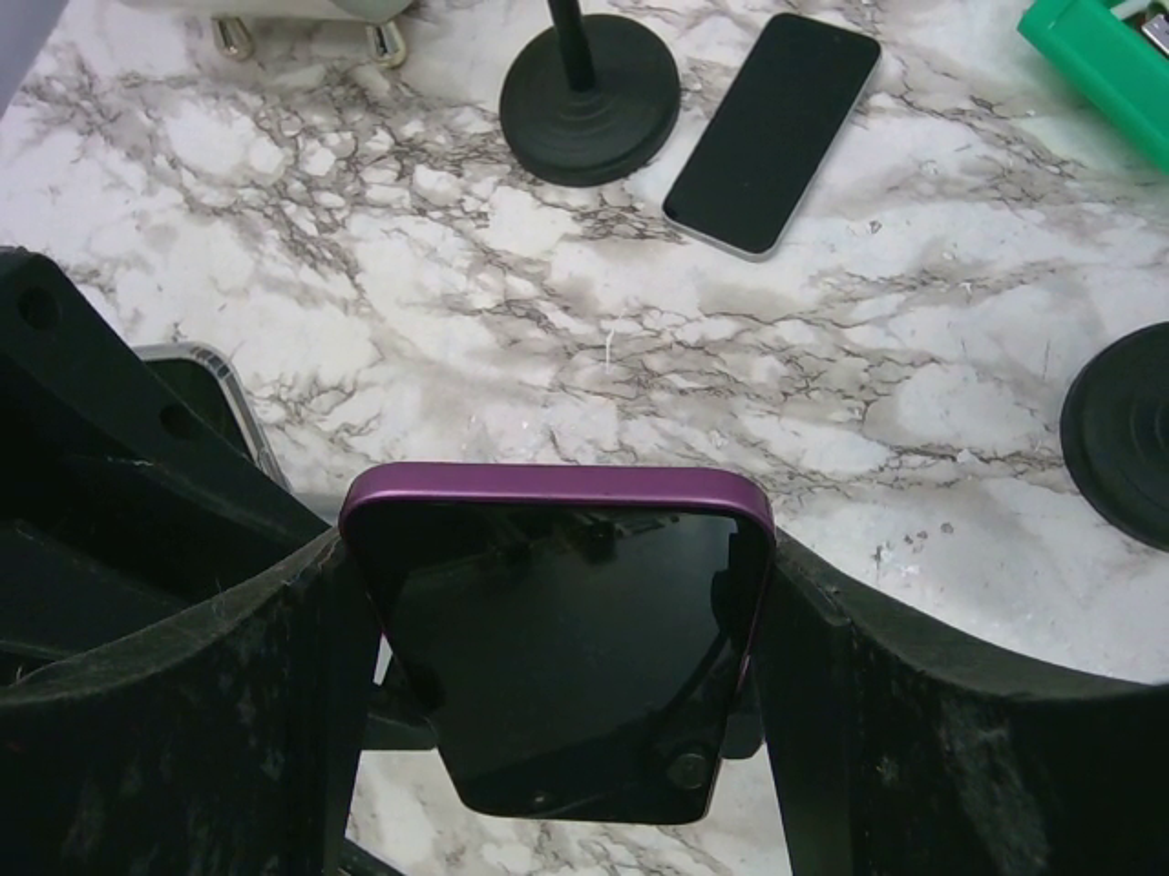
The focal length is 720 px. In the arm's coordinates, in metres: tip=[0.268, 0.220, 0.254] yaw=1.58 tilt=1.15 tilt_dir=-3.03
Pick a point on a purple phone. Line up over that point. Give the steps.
Purple phone: pixel (558, 659)
Going straight down, the gripper lands at: (562, 537)
Offset right in the image ~ 0.002 m
Offset up in the image ~ -0.024 m
Image right, in the arm's axes = (cos(yaw), sin(yaw)) = (cos(1.58), sin(1.58)) = (-0.009, 1.000)
Image up, in the arm's axes = (-sin(yaw), cos(yaw)) = (-1.000, -0.009)
Move = offset right * image right + offset up * image up = 0.002 * (-0.009, 1.000) + (-0.024) * (-1.000, -0.009) = (0.024, 0.002) m
Goal = tip + move = (0.268, 0.220) + (0.024, 0.002) = (0.292, 0.222) m
Distance to move = sqrt(0.024**2 + 0.002**2) = 0.024 m
Already lined up (within 0.02 m)? 0.024 >= 0.02, so no
